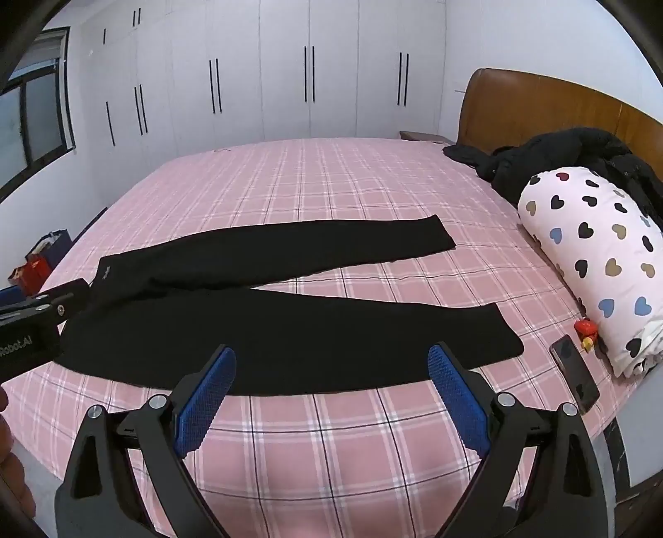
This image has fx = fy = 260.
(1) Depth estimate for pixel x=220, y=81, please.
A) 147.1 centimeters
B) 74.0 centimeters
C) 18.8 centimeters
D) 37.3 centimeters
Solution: A)
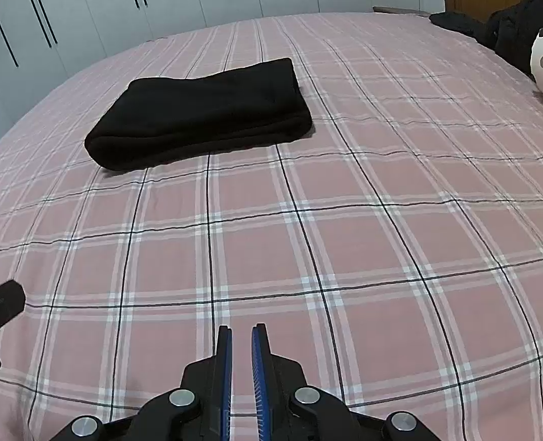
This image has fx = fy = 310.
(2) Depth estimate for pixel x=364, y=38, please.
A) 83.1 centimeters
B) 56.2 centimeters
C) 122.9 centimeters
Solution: A)
